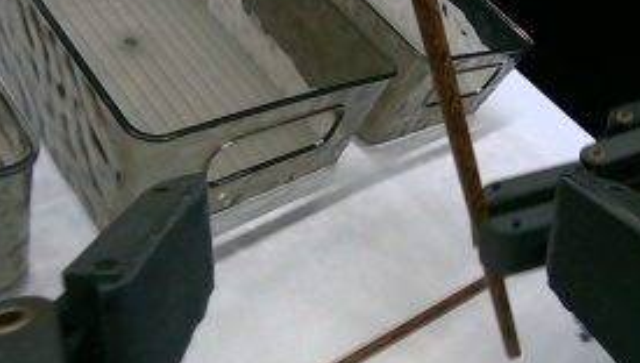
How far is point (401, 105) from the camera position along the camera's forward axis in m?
0.315

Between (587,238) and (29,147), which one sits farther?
(29,147)

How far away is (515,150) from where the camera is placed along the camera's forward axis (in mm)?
420

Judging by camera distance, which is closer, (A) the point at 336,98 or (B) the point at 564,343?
(A) the point at 336,98

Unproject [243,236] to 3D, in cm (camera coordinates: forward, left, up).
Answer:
(25.7, 3.8, -2.7)

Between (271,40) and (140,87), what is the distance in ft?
0.306

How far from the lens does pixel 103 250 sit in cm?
7.5

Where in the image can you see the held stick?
(438,63)

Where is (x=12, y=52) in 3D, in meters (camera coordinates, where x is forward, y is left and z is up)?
(0.234, 0.141, 0.060)

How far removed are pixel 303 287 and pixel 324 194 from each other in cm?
6.6

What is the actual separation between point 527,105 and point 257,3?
0.287 m

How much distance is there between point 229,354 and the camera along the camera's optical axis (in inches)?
8.50

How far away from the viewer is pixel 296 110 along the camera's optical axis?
8.84 inches

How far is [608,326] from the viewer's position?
84mm

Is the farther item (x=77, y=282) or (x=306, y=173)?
(x=306, y=173)

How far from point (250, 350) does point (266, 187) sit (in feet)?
0.287

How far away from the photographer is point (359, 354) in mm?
238

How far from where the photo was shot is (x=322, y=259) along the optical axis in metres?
0.267
